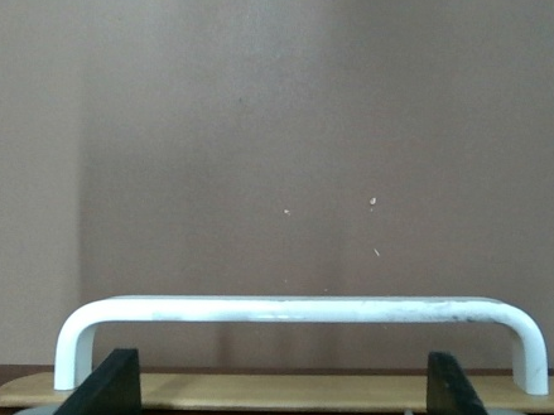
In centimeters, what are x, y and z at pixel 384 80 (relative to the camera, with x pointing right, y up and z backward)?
(6.9, 8.2, -30.6)

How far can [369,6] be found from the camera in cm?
30.5

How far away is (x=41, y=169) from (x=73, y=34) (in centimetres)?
9.2

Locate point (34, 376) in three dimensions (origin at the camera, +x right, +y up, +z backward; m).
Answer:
(-0.091, -0.064, -0.193)

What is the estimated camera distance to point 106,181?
12.98 inches

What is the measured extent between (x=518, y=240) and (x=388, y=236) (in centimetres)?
8.3

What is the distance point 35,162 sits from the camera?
0.335 m

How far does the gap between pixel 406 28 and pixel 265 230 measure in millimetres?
158

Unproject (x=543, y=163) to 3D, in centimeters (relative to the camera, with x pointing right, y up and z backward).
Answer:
(16.9, 2.8, -29.7)

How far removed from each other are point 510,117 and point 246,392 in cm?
23.8

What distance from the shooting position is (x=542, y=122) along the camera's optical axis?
0.972ft

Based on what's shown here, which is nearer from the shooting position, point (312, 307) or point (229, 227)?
point (312, 307)

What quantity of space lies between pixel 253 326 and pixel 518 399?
0.189 m

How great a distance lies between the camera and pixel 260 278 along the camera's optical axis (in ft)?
1.049

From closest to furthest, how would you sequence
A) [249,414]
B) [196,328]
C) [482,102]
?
[249,414] < [482,102] < [196,328]

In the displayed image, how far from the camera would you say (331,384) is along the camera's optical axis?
0.172 metres

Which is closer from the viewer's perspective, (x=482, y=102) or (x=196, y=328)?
(x=482, y=102)

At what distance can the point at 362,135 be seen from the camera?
309mm

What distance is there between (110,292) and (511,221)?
26.4 cm

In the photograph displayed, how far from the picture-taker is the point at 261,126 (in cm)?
31.6

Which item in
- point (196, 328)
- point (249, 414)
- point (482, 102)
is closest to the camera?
point (249, 414)

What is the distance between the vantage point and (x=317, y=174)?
0.313 metres

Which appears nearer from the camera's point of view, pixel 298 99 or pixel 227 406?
pixel 227 406
